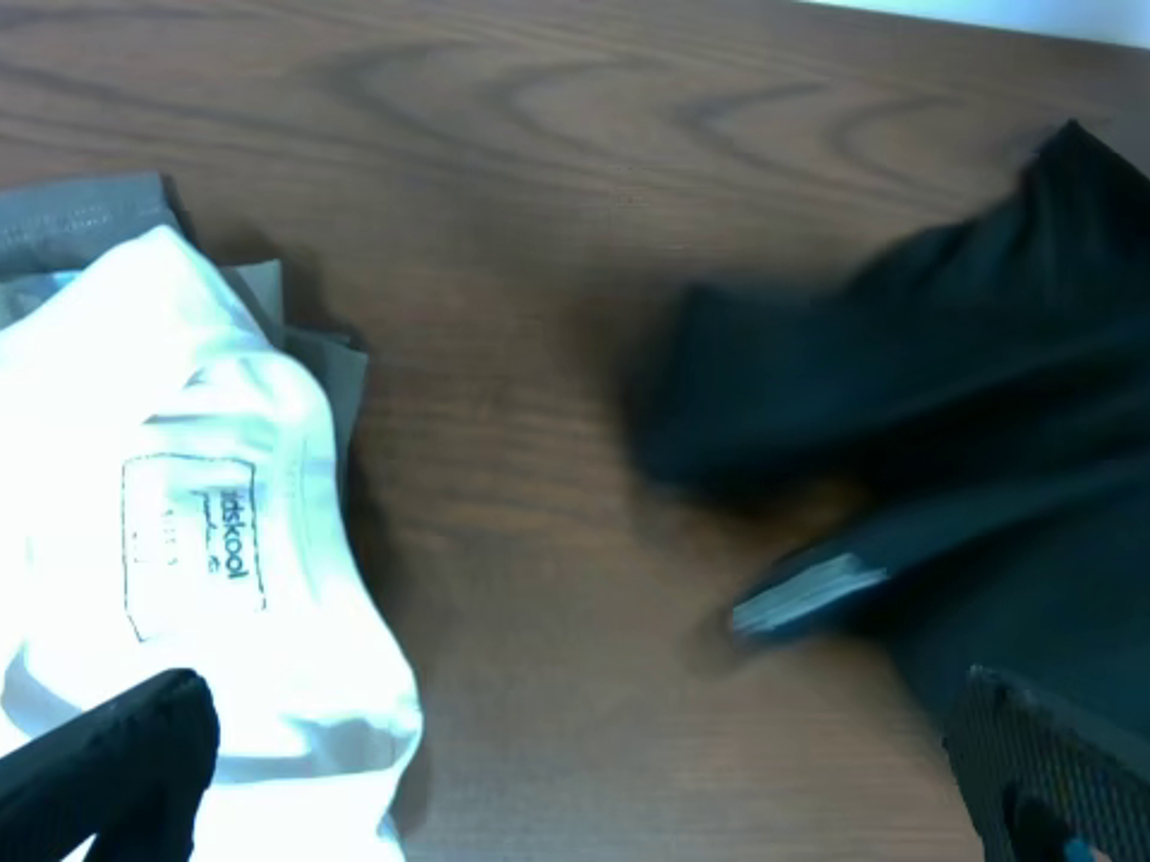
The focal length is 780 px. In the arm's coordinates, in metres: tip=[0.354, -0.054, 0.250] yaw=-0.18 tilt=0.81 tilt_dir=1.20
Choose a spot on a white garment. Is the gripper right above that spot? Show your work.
White garment: at (77, 494)
Spot straight below the gripper: (463, 702)
Offset right in the picture ≈ -0.129 m
Offset up in the picture ≈ 0.059 m
Picture right, in the arm's axes = (cos(yaw), sin(yaw)) = (cos(-0.18), sin(-0.18)) = (0.984, -0.179)
Picture up, in the arm's axes = (-sin(yaw), cos(yaw)) = (0.179, 0.984)
Move = offset right × picture right + offset up × picture up = -0.129 × (0.984, -0.179) + 0.059 × (0.179, 0.984) = (-0.116, 0.081) m
Target = tip + move = (0.354, -0.054) + (-0.116, 0.081) = (0.238, 0.027) m
Length of the move = √((-0.116)² + 0.081²) = 0.141 m
Lined up (within 0.02 m)? 0.141 ≥ 0.02, so no
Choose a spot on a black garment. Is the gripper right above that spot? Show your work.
Black garment: at (1093, 549)
Spot straight below the gripper: (463, 702)
Offset right in the picture ≈ 0.296 m
Offset up in the picture ≈ 0.072 m
Picture right, in the arm's axes = (cos(yaw), sin(yaw)) = (cos(-0.18), sin(-0.18)) = (0.984, -0.179)
Picture up, in the arm's axes = (-sin(yaw), cos(yaw)) = (0.179, 0.984)
Move = offset right × picture right + offset up × picture up = 0.296 × (0.984, -0.179) + 0.072 × (0.179, 0.984) = (0.304, 0.018) m
Target = tip + move = (0.354, -0.054) + (0.304, 0.018) = (0.658, -0.036) m
Length of the move = √(0.304² + 0.018²) = 0.305 m
Lined up (within 0.02 m)? 0.305 ≥ 0.02, so no
